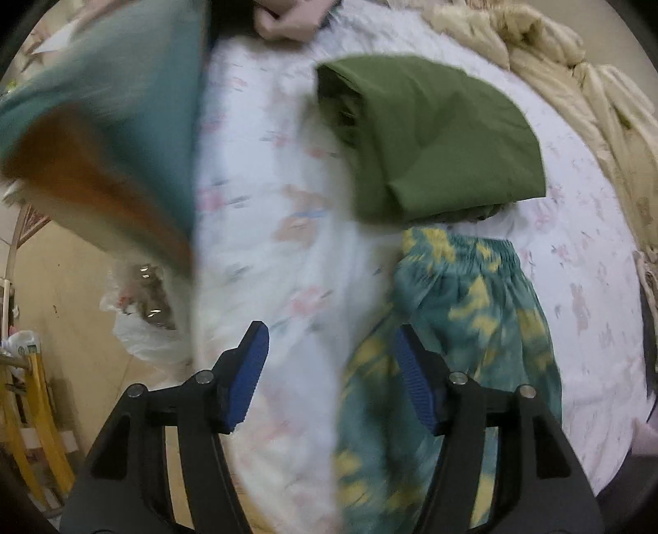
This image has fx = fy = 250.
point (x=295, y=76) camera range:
0.28 m
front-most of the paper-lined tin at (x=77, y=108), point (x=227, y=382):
paper-lined tin not visible
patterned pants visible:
yes
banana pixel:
banana not visible
